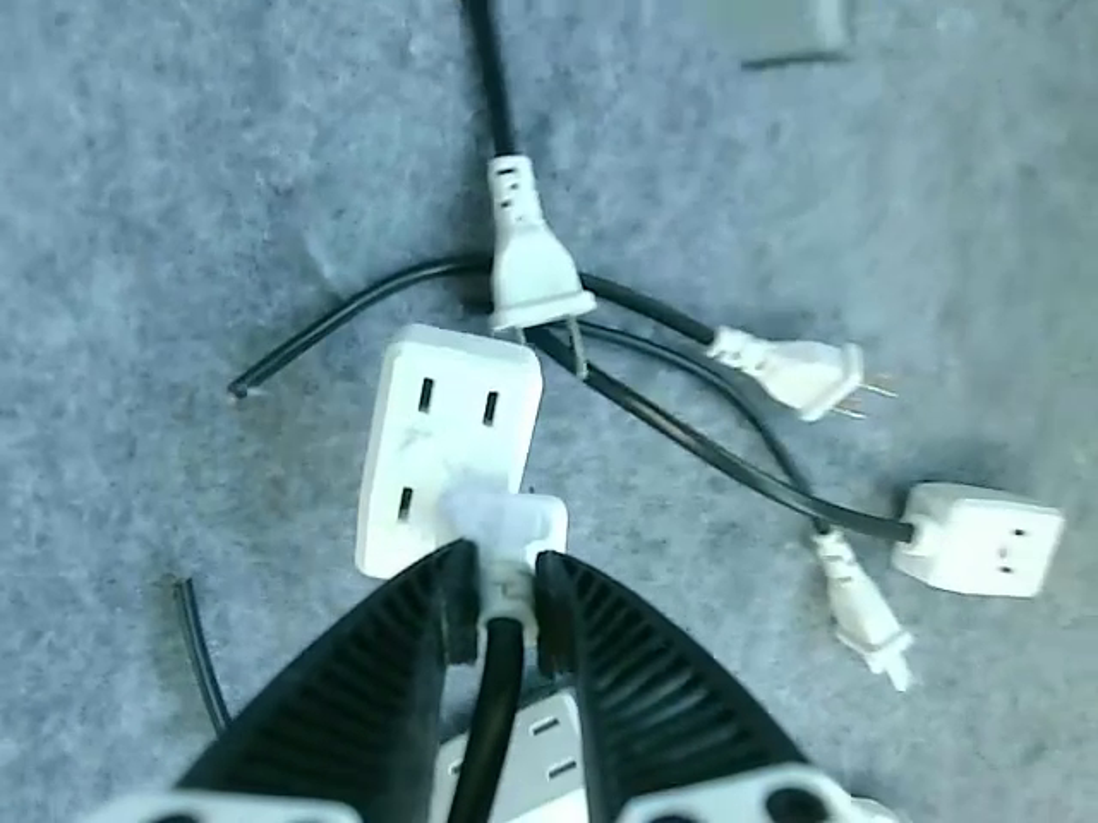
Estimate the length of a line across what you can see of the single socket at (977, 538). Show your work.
True size: about 3.2 cm
Edge pixels: (964, 593), (990, 489)
Size in pixels = sqrt((990 - 964)^2 + (593 - 489)^2) = 107 px
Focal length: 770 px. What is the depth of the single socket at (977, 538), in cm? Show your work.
Distance = focal length * true size / size in pixels = 770 * 3.2 / 107 = 23.0 cm
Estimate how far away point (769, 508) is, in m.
0.223
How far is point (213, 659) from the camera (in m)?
0.177
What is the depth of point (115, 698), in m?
0.171
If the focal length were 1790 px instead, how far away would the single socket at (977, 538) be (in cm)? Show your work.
Distance = focal length * true size / size in pixels = 1790 * 3.2 / 107 = 53.5 cm
